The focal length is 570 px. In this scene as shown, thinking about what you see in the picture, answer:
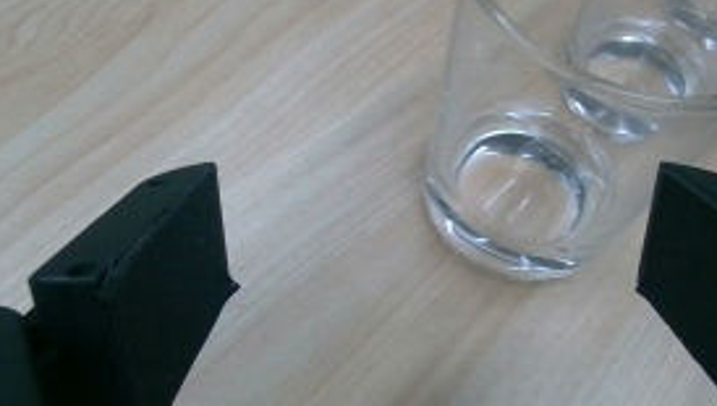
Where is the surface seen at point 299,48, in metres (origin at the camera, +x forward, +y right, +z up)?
(0.226, -0.022, 0.060)

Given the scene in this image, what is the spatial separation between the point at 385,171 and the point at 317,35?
71 mm

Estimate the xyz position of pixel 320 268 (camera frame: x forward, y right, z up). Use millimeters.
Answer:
(175, -11, -20)

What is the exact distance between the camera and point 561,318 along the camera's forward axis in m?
0.17

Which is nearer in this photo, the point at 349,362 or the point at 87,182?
the point at 349,362

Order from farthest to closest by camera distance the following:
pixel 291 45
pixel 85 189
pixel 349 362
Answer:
1. pixel 291 45
2. pixel 85 189
3. pixel 349 362

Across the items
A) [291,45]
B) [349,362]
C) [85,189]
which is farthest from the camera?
[291,45]

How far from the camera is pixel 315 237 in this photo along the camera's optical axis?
0.593ft

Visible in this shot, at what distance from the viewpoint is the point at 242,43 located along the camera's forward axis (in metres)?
0.23

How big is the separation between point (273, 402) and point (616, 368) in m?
0.10

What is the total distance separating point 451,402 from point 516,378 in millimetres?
21

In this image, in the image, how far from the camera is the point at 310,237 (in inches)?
7.11

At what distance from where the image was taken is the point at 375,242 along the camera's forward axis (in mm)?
181

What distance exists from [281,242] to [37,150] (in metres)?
0.09

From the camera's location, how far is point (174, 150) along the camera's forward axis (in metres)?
0.19

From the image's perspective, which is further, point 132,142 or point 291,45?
point 291,45

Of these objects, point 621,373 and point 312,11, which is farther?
point 312,11

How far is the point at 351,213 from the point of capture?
187 mm

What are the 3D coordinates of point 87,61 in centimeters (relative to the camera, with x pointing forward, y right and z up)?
(21.4, -9.7, 5.1)

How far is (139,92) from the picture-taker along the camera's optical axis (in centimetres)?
20.7

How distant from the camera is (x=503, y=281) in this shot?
0.18 metres

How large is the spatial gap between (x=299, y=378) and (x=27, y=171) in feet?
0.36

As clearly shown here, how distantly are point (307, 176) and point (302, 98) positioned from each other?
36 mm
